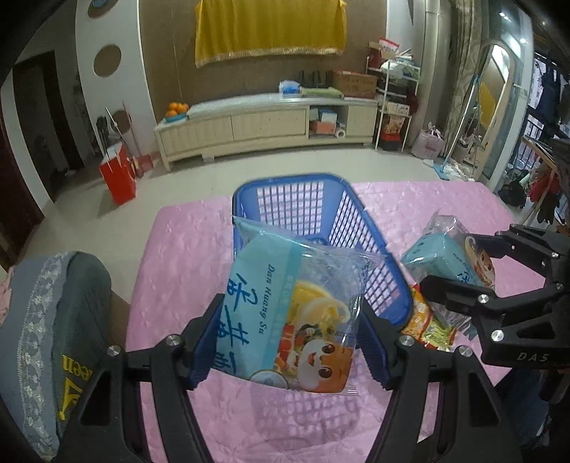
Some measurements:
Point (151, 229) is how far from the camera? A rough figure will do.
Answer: Looks like 16 in.
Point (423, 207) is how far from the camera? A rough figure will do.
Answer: Looks like 18 in.
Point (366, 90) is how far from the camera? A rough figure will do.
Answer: Looks like 51 in.
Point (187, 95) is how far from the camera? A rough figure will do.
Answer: Looks like 51 in.
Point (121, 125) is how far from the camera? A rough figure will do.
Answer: Looks like 47 in.
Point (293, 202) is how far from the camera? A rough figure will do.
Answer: Looks like 14 in.
